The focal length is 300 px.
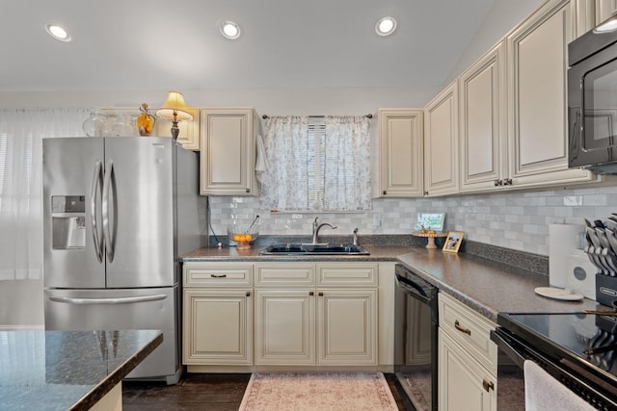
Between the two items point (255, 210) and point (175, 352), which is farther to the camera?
point (255, 210)

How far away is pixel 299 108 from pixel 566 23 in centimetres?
217

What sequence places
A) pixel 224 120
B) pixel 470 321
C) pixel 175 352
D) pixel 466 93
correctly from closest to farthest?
pixel 470 321 → pixel 466 93 → pixel 175 352 → pixel 224 120

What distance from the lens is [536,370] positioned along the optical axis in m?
0.80

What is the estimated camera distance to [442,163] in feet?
7.62

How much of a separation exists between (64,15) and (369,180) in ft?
9.47

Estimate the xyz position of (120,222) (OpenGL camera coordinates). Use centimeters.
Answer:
(-137, -13, -223)

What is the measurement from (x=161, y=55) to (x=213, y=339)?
245 cm

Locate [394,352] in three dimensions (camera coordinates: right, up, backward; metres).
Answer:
(0.65, -1.11, -2.29)

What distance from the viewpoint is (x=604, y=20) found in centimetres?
97

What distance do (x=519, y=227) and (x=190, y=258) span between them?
2302 millimetres

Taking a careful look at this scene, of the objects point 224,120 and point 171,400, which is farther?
point 224,120

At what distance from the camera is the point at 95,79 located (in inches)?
116

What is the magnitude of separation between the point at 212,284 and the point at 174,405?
32.1 inches

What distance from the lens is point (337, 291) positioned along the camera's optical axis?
93.0 inches

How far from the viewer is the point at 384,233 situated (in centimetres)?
303

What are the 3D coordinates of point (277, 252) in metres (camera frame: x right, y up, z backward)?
(-0.27, -0.40, -2.59)

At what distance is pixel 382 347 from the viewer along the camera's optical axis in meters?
2.35

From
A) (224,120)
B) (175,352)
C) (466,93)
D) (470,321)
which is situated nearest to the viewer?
(470,321)

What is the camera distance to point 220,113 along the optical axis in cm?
271

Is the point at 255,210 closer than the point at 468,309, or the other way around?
the point at 468,309

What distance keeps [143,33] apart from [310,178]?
1.87 meters

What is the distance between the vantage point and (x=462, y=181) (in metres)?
2.00
